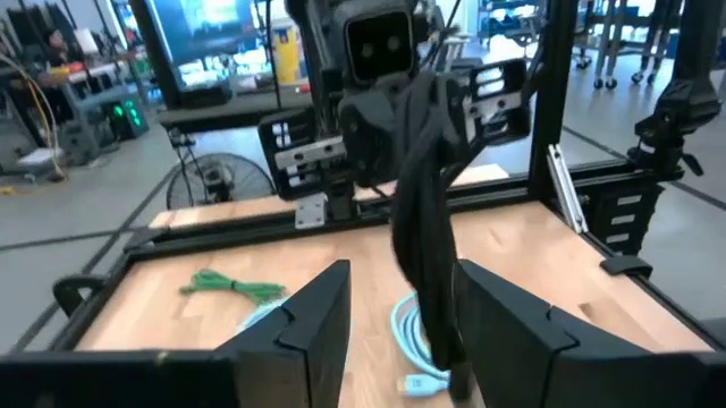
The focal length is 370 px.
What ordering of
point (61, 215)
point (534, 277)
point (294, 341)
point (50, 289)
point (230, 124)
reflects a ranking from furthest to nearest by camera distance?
point (61, 215) > point (50, 289) > point (230, 124) > point (534, 277) > point (294, 341)

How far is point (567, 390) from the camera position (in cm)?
5.5

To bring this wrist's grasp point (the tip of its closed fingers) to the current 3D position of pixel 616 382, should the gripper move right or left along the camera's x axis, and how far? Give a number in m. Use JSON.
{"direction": "right", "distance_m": 0.021}

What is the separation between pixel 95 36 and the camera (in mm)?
4203

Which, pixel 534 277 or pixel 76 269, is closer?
pixel 534 277

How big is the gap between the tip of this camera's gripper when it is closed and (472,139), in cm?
17.8

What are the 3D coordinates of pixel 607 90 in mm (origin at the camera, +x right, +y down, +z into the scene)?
(2705, -1322, 4077)

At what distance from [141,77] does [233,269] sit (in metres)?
5.17

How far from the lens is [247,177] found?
6.358ft

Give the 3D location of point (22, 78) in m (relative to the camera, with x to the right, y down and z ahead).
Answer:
(-3.338, -1.254, 3.532)

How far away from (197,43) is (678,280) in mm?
2101

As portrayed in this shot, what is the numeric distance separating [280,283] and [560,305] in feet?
1.23

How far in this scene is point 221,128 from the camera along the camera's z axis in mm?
979

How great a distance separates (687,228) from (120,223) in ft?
11.66

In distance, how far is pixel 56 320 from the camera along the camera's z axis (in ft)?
5.91

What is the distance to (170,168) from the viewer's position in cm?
352.7

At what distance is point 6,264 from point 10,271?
0.12 metres

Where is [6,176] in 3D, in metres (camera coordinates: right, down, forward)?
(-3.529, -0.311, 3.567)

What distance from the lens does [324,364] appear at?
7.1cm

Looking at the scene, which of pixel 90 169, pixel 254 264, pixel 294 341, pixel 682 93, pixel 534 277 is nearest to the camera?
pixel 294 341

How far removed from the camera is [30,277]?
215.5 cm

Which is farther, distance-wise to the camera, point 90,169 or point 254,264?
point 90,169

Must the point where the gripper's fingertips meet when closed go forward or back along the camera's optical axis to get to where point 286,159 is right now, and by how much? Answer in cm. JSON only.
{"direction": "forward", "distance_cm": 13.0}

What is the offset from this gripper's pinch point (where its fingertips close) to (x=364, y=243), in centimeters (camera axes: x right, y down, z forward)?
(-1.3, 3.9, 49.5)

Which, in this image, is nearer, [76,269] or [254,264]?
[254,264]

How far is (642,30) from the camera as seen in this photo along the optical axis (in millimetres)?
4113

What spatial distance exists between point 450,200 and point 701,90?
0.48 meters
